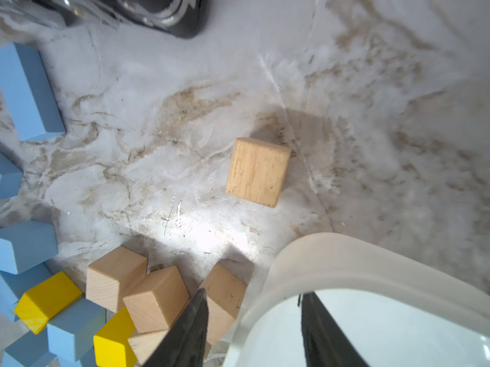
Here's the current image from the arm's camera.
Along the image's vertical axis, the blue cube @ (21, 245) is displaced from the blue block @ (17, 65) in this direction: down.
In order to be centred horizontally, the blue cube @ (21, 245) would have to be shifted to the right.
